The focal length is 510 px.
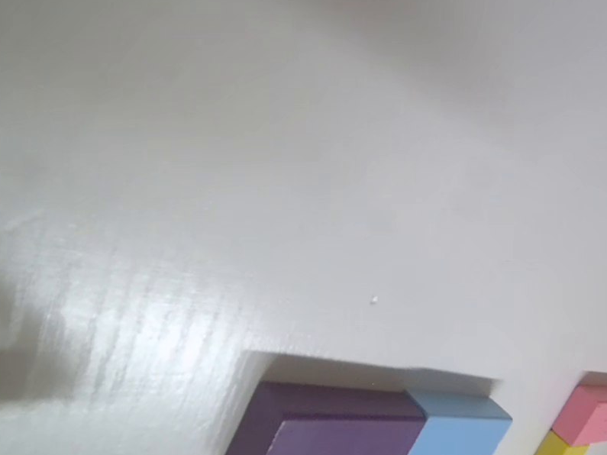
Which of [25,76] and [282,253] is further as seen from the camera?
[282,253]

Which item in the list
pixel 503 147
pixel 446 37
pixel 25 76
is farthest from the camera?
pixel 503 147

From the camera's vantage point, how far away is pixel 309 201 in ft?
0.406

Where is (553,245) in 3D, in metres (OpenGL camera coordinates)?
(0.096, -0.006, -0.182)

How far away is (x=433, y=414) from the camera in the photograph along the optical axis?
16.3 cm

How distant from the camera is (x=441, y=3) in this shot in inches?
4.74

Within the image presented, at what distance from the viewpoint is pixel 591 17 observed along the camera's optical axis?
145mm

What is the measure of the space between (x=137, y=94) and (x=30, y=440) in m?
0.071

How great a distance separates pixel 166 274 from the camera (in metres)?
0.115

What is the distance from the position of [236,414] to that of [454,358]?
0.085m

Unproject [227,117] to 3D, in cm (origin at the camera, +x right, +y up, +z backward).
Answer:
(-1.4, 1.9, -10.8)

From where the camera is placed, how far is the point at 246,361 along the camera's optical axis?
133 millimetres

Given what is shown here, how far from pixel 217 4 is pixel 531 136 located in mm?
100

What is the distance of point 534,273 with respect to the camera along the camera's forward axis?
184mm

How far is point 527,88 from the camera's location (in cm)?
14.4

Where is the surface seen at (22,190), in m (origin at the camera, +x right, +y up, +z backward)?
(-0.046, 0.005, -0.097)

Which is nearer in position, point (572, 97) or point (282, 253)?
point (282, 253)

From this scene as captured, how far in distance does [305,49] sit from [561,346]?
7.23 inches

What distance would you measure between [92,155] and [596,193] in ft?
0.558

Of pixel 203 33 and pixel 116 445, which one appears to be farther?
pixel 116 445

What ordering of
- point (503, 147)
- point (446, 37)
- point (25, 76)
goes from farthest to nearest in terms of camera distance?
point (503, 147)
point (446, 37)
point (25, 76)

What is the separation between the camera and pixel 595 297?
21.6 centimetres
